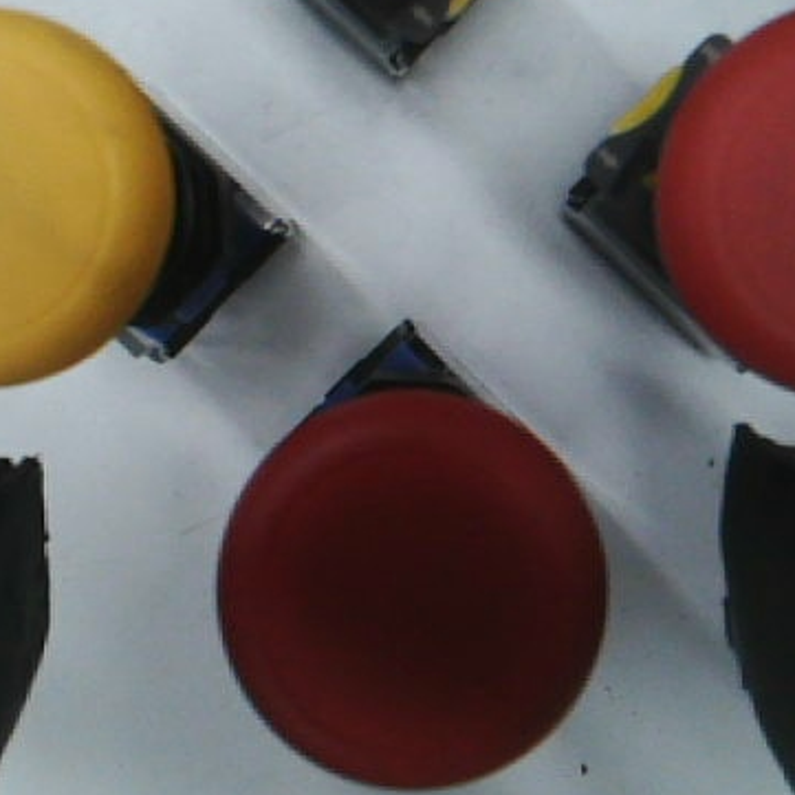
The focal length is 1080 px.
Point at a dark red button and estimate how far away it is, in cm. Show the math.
Location: (410, 578)
Opposite edges: (274, 728), (550, 452)
Size in the image = √((550 − 274)² + (728 − 452)²) = 390 px
Physical size ≈ 3.8 cm
Depth = focal length × physical size ÷ size in the image = 1080 × 3.8 ÷ 390 = 10.5 cm
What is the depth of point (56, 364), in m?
0.11
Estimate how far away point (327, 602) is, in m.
0.10
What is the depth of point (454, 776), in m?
0.10
